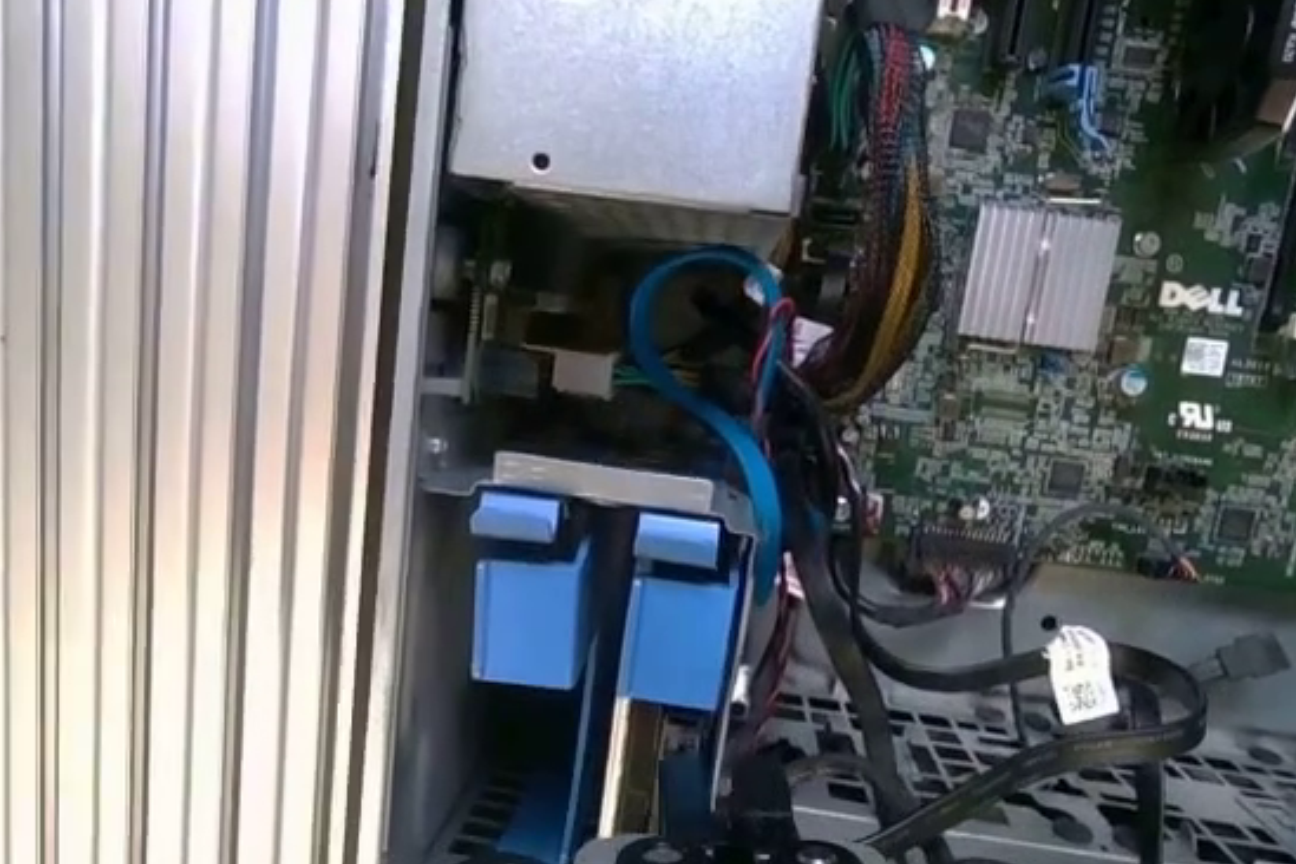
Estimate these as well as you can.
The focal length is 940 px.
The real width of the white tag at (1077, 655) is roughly 1.3 cm.
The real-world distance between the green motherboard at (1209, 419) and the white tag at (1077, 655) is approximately 13.8 cm.
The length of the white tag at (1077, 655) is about 2.1 cm.
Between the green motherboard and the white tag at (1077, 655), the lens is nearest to the white tag.
